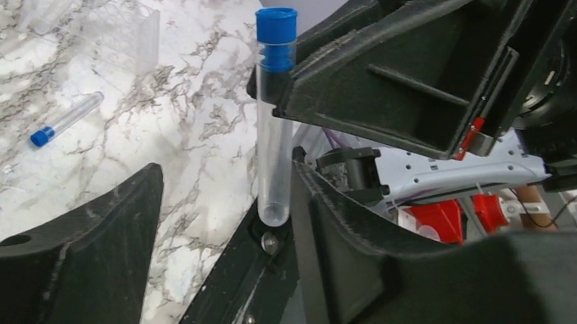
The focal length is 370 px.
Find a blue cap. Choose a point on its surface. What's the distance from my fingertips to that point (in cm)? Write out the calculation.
Where the fingertips would meet: pixel (227, 171), depth: about 14.9 cm
Blue cap: pixel (275, 19), depth: about 11.0 cm
Forward = object depth - fingertip depth = 11.0 - 14.9 = -3.9 cm
Right of the fingertips: about 1.6 cm
Down from the fingertips: about -5.0 cm
Straight-line distance = sqrt(forward^2 + right^2 + down^2) = sqrt((-3.9)^2 + 1.6^2 + (-5.0)^2) = 6.5 cm
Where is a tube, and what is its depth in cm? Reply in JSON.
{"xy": [42, 136], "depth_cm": 31.6}
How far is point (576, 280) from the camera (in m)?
0.032
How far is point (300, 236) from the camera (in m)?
0.120
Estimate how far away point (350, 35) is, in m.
0.130
